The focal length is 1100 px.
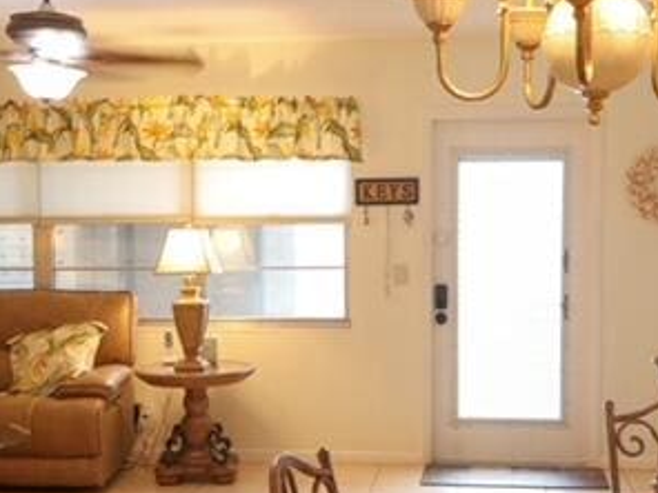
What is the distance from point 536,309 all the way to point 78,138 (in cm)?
280

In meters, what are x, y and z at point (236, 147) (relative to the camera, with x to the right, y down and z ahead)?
(-0.52, -0.55, 6.28)

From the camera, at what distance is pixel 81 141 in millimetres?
6392

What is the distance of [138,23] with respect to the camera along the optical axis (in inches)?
231

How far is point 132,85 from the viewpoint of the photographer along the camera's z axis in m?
6.43

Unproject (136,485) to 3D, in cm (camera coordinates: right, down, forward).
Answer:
(-103, 128, 585)

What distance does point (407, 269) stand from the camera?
20.6 ft

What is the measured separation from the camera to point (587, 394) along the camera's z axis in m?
6.16

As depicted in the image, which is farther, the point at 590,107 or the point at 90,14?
the point at 90,14

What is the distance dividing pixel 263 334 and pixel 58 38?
8.15 feet

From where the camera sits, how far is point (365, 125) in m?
6.29

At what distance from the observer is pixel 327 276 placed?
6.41 m

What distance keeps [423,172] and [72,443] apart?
242 centimetres

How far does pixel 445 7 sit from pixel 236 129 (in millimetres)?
4224

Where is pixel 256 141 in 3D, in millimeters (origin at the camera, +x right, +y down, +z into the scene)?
(-406, -591, 6268)

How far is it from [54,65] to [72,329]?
1902 millimetres

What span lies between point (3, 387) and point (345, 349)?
1.92 m

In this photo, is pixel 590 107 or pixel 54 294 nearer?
pixel 590 107

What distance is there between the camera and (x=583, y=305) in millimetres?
6167

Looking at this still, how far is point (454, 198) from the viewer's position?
630 cm

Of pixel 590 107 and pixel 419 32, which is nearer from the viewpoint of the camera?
pixel 590 107
